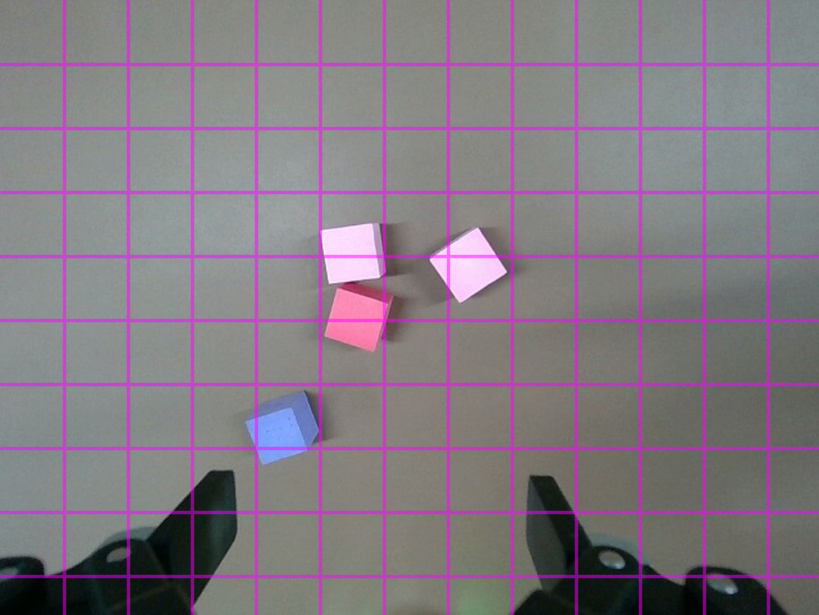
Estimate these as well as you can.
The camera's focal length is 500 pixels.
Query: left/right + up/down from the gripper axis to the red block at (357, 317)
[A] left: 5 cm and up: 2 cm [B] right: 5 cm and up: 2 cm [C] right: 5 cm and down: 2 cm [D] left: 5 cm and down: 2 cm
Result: A
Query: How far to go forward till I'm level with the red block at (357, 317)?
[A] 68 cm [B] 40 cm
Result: B
